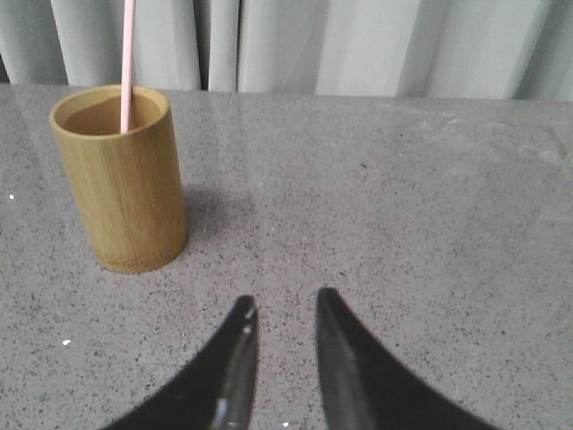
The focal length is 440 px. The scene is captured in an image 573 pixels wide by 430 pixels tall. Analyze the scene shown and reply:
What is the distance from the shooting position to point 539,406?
11.32 inches

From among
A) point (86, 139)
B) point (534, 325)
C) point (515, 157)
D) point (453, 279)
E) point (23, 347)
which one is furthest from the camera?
point (515, 157)

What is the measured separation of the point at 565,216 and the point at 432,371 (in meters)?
0.250

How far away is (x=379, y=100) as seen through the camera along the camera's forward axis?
0.640m

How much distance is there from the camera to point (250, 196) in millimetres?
449

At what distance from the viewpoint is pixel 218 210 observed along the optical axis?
0.428 metres

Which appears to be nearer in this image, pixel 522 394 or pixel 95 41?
pixel 522 394

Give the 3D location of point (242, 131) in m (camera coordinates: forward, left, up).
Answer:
(0.552, 0.052, 0.092)

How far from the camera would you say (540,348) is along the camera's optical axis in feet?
1.058

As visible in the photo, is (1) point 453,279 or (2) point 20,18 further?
(2) point 20,18

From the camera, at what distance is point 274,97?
0.632 m

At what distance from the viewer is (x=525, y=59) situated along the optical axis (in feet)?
2.070

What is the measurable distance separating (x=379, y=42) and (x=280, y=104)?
163 mm

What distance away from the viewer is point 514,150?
21.42 inches

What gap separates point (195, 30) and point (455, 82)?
388 millimetres

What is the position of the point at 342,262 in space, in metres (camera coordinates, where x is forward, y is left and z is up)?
(0.382, -0.051, -0.050)

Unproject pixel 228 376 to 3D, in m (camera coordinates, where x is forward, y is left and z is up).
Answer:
(0.092, 0.011, -0.036)

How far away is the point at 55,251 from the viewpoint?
0.376m

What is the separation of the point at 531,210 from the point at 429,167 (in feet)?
0.368

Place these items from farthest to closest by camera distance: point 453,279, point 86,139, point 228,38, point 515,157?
point 228,38
point 515,157
point 453,279
point 86,139

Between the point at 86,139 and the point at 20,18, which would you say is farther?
the point at 20,18

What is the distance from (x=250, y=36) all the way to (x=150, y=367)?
0.452 metres

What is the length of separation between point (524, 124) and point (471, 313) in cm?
36.6
